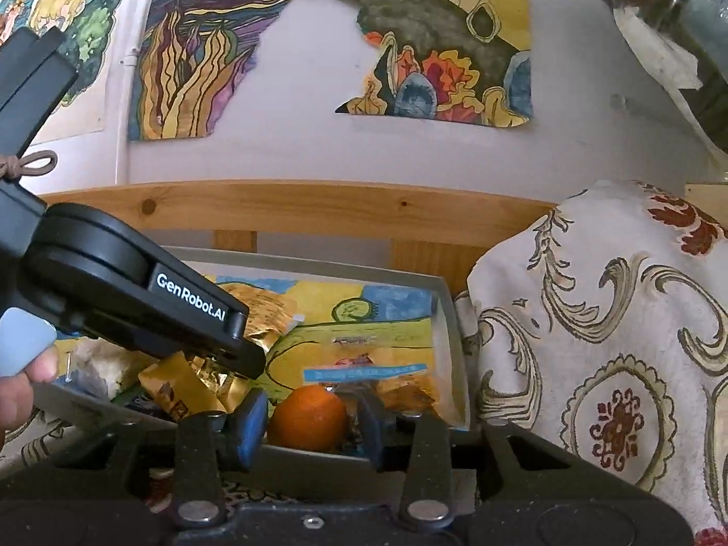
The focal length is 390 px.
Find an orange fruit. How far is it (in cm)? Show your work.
Pixel: (307, 420)
Edge pixels: (306, 451), (316, 383)
Size in pixels = √((316 - 306)² + (451 - 383)²) = 69 px
Actual size ≈ 2.7 cm
Depth = focal length × actual size / size in pixels = 390 × 2.7 / 69 = 15.3 cm
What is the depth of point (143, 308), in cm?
11.2
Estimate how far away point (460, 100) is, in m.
0.393
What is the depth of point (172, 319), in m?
0.119
